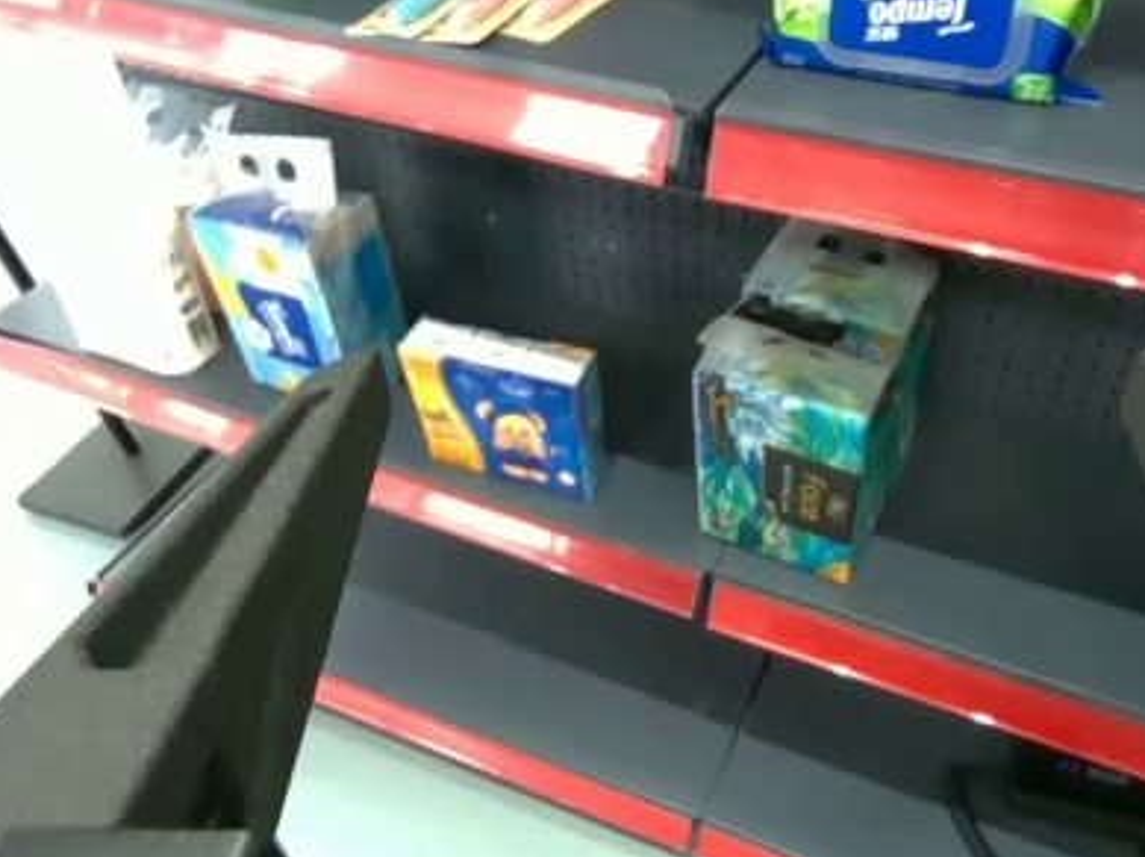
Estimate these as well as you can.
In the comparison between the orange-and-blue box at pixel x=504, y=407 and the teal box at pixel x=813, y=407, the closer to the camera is the teal box.
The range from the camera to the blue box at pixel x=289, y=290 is 78.5 centimeters.
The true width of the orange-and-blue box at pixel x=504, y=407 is 15.8 centimeters.
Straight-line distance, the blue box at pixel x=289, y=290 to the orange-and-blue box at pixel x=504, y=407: 20.9 centimeters.
